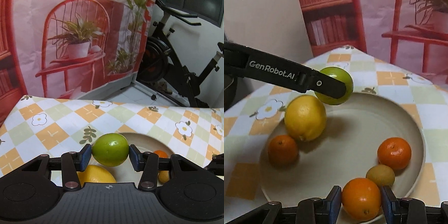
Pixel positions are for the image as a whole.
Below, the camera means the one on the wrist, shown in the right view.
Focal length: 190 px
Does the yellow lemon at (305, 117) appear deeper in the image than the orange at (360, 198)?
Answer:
Yes
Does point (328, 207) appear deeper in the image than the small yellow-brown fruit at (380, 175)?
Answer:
No
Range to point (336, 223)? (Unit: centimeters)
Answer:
15.5 centimeters
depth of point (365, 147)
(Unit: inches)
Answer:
9.1 inches
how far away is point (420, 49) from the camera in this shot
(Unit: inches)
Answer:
26.1 inches
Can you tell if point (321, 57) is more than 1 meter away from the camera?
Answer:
No
